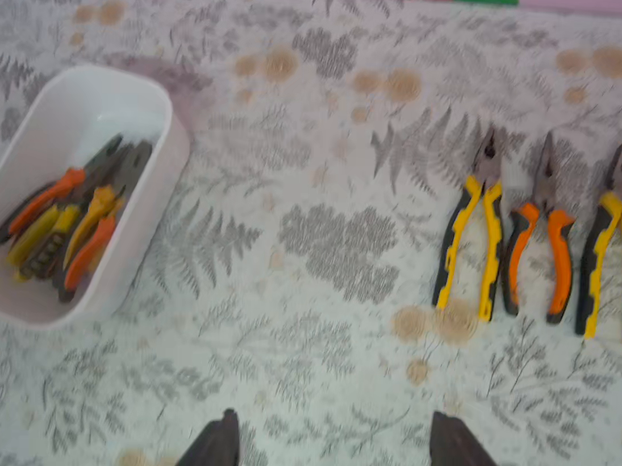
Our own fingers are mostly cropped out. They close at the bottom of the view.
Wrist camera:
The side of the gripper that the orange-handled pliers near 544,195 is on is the right.
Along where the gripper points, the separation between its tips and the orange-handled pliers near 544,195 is two hundred seventy-seven millimetres.
